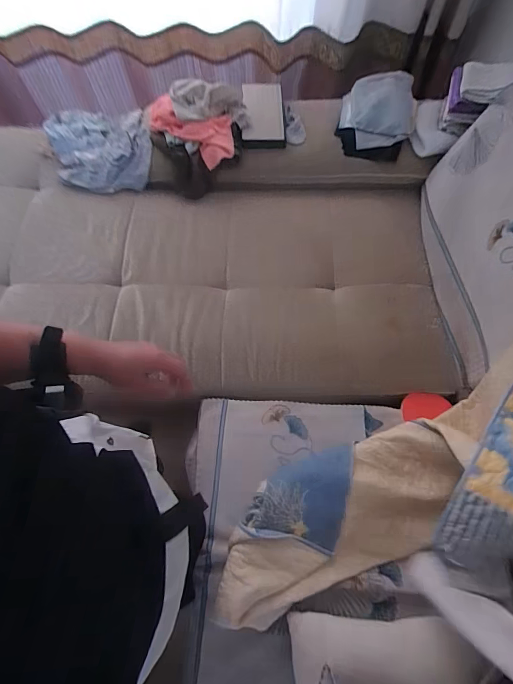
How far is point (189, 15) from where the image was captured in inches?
53.03

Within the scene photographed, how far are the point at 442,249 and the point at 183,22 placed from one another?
4.249 feet

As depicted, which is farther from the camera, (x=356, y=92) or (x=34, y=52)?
(x=34, y=52)

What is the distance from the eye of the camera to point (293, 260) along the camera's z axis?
41.71 inches

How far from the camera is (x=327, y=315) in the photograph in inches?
42.50

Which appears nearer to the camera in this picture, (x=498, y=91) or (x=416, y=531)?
(x=416, y=531)

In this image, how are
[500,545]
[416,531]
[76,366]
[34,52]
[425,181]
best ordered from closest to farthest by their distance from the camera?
1. [76,366]
2. [500,545]
3. [416,531]
4. [425,181]
5. [34,52]

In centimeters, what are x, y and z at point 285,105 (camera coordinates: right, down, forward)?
(9.9, -82.2, 126.6)

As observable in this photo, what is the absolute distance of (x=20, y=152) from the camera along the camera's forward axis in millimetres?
1319

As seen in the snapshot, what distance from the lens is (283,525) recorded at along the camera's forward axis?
2.601 ft

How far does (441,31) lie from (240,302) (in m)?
1.329

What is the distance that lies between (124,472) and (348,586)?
63.4 cm

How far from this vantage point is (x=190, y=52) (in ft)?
4.815

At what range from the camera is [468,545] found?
2.069ft

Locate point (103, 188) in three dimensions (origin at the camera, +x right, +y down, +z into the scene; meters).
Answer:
(-0.521, -0.524, 1.238)

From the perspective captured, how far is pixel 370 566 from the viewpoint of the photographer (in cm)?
80.9

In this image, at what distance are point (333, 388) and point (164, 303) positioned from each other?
1.862ft

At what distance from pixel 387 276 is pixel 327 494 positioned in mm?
659

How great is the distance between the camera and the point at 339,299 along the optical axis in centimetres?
109.9

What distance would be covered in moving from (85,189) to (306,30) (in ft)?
3.300

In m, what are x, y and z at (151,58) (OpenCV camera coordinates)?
(-0.428, -1.153, 1.478)

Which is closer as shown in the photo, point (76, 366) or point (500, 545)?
point (76, 366)

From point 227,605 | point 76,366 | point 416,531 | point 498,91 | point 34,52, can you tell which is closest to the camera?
point 76,366
